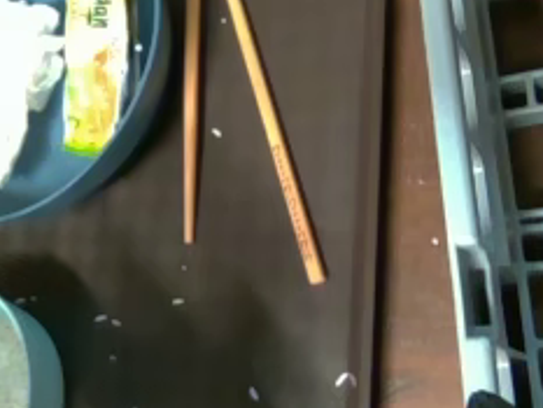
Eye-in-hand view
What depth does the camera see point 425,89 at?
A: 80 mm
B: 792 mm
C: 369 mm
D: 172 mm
C
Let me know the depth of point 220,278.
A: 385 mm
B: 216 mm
A
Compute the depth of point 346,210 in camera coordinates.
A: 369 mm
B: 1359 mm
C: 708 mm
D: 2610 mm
A
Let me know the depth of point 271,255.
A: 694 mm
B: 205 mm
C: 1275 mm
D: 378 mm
D
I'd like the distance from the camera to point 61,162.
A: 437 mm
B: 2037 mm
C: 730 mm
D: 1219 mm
A
